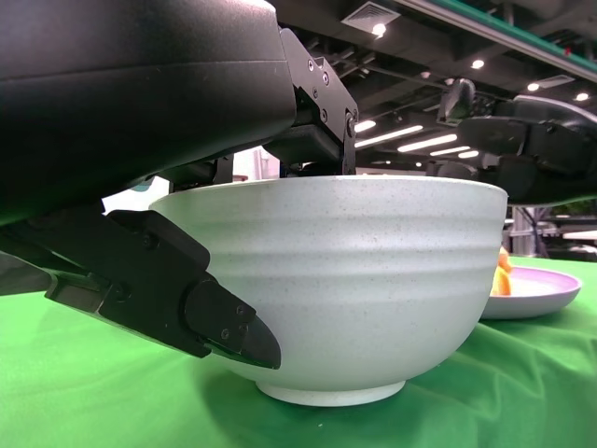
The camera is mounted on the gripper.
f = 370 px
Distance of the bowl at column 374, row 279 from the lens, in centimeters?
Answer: 13.9 cm
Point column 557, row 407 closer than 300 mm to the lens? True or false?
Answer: true
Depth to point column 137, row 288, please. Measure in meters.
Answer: 0.090 m
